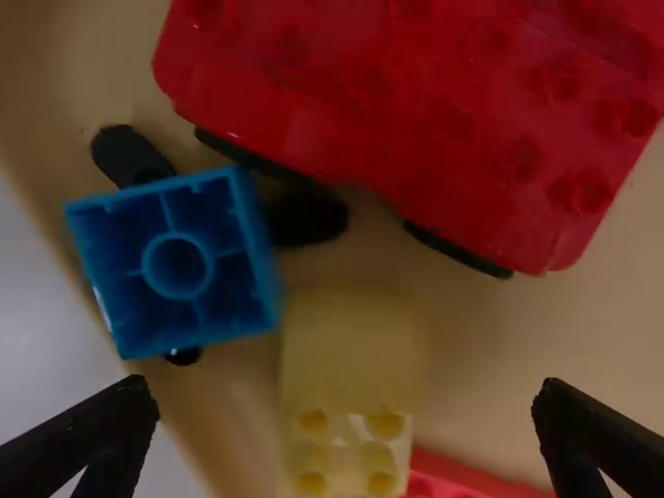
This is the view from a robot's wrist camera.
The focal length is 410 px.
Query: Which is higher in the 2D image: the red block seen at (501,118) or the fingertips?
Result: the red block seen at (501,118)
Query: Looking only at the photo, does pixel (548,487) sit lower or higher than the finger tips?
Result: lower
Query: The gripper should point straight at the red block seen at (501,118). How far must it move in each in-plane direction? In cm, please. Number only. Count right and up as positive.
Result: 3.0, 6.2
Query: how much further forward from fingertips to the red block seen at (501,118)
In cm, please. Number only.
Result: 1.0
